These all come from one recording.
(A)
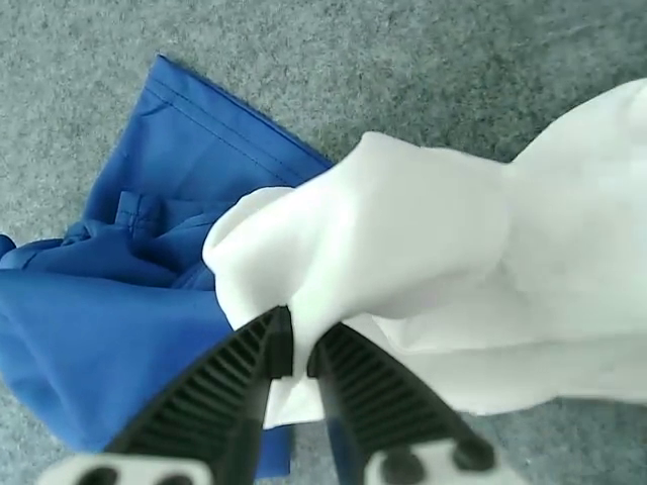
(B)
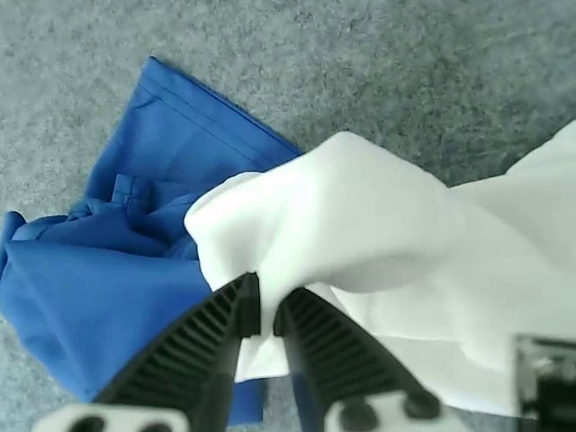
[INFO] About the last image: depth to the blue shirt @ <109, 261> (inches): 6.4
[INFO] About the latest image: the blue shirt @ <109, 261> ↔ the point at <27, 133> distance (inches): 6.4
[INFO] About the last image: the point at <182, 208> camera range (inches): 7.4
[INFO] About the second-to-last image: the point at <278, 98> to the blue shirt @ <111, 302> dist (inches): 4.8
